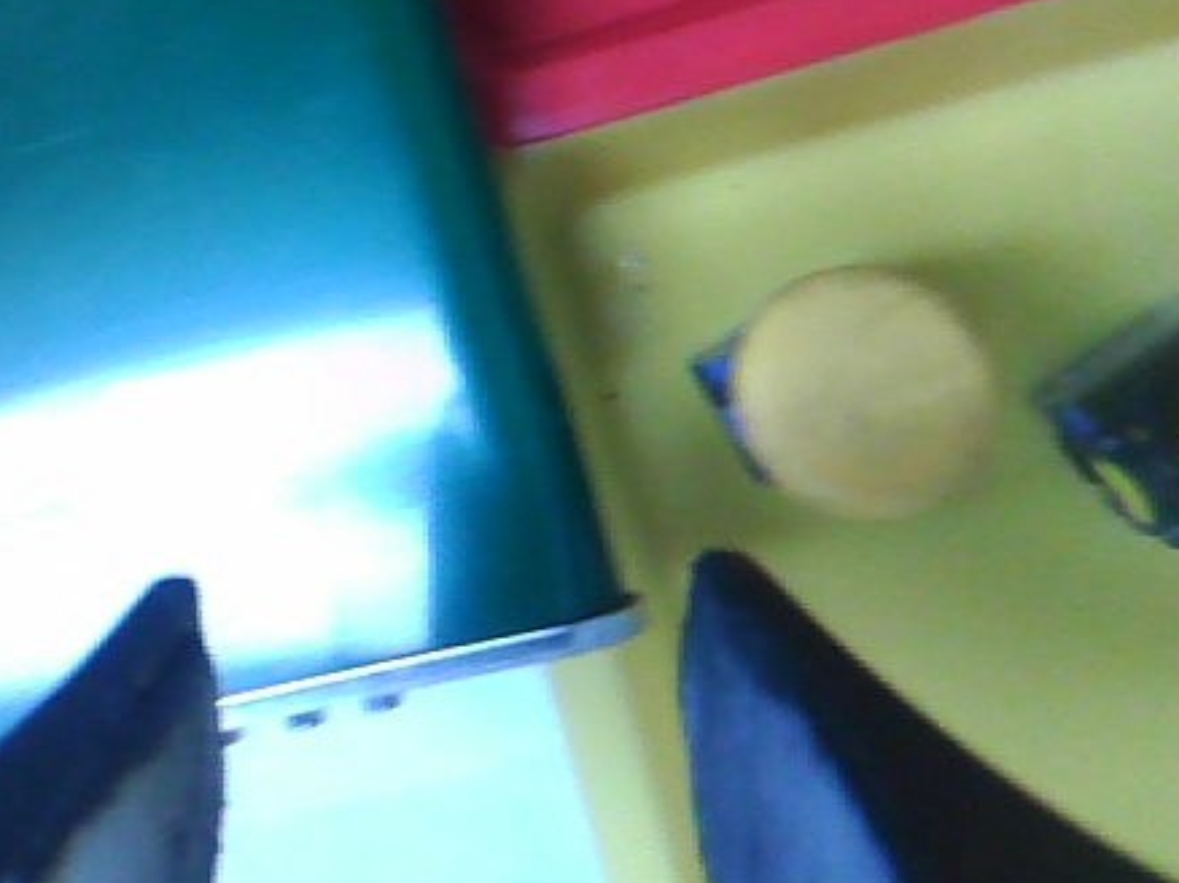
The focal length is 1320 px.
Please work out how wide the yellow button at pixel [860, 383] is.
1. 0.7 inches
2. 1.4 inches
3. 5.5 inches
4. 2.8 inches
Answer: 2
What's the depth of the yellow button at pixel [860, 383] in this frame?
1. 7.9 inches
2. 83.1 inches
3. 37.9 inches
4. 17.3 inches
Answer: 1
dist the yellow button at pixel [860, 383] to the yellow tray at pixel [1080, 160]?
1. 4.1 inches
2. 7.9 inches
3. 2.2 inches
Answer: 1
